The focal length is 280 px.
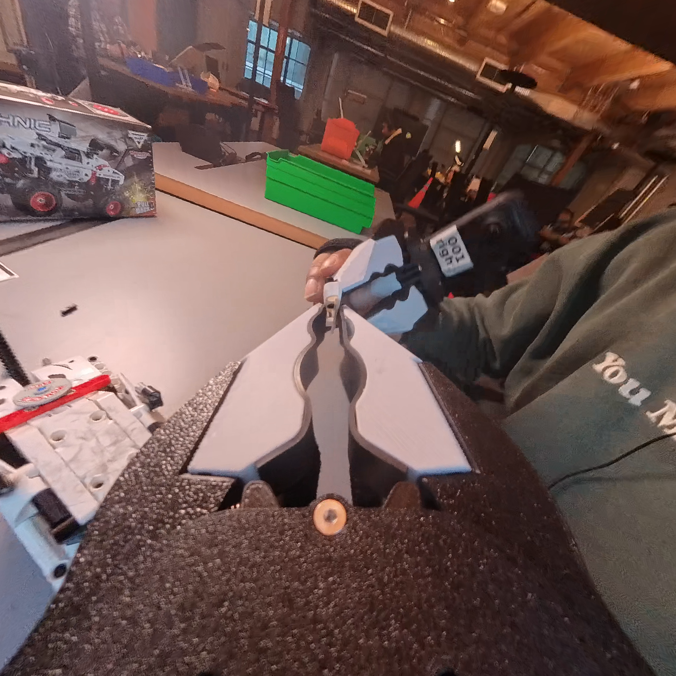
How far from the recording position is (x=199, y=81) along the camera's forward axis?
2856mm

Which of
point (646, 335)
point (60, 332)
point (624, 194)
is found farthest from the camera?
point (624, 194)

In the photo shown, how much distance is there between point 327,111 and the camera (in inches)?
184.27

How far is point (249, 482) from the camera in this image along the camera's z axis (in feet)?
0.205

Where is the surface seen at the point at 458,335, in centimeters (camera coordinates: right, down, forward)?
(17.6, -0.4, 41.3)

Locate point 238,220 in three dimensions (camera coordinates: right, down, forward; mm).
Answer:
(-229, -270, 650)

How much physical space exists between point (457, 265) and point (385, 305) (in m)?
0.114

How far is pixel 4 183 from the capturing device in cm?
35.8

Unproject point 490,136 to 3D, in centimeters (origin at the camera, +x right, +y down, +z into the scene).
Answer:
(268.8, -355.0, 499.4)

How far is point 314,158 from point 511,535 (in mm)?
2881

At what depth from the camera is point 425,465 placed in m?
0.065

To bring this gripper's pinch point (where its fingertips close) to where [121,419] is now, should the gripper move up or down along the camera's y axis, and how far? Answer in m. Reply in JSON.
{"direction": "down", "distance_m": 0.059}

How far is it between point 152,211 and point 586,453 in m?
0.684

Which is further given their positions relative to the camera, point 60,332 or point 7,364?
point 60,332

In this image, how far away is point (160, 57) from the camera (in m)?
2.467

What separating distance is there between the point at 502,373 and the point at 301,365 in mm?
412

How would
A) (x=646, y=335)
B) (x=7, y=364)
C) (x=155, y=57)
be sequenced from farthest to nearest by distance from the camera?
(x=155, y=57)
(x=646, y=335)
(x=7, y=364)

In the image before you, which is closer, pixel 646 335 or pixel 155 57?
pixel 646 335

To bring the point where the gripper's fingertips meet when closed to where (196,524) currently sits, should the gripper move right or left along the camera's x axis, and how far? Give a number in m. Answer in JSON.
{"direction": "left", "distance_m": 0.026}

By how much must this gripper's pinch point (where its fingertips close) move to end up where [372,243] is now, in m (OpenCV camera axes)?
(0.023, -0.050, 0.041)

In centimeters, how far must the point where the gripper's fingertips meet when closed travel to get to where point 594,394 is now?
21.1

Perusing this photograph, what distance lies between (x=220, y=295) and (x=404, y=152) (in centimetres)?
463.0

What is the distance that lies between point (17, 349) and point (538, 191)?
1473mm

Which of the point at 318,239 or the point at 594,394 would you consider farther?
the point at 318,239

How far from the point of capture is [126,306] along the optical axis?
336 millimetres

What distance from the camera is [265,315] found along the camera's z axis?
1.349 feet

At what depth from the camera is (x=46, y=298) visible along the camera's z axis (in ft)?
1.005
